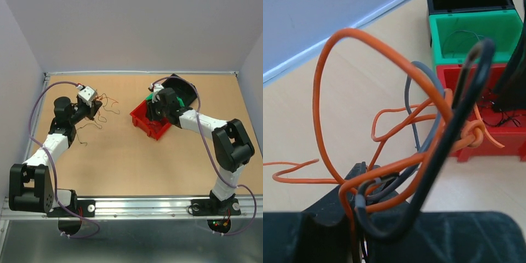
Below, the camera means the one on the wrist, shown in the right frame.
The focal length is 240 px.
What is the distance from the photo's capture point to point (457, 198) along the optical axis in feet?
1.085

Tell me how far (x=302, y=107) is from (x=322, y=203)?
0.371m

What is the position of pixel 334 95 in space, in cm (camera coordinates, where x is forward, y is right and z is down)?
(43.3, -10.9, -6.4)

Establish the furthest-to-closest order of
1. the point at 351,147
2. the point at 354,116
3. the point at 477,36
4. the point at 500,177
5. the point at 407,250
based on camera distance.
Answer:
the point at 477,36 > the point at 354,116 > the point at 351,147 > the point at 500,177 > the point at 407,250

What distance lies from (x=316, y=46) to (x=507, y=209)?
463 mm

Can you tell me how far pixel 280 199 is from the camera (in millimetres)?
333

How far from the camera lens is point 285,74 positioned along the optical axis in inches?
18.75

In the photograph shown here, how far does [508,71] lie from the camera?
0.298 m

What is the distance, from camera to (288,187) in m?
0.343

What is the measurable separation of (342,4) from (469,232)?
0.560 metres

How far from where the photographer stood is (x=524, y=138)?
31.3 centimetres

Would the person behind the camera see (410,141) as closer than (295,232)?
No

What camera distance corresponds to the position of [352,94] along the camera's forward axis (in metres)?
0.434

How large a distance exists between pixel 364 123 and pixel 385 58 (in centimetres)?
15.6

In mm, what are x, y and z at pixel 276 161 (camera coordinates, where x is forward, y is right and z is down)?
(366, -185, 46)

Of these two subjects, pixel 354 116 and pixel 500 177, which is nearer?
pixel 500 177

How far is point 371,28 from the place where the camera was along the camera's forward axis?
1.745 feet

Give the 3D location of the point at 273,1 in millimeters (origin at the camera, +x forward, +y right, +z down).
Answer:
(406, -206, -222)

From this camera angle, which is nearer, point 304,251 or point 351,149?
point 304,251

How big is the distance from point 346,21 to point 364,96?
0.710ft

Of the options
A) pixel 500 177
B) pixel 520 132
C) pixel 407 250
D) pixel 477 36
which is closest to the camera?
pixel 407 250

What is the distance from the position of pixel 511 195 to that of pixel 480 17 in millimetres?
289

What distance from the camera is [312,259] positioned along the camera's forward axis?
0.145ft
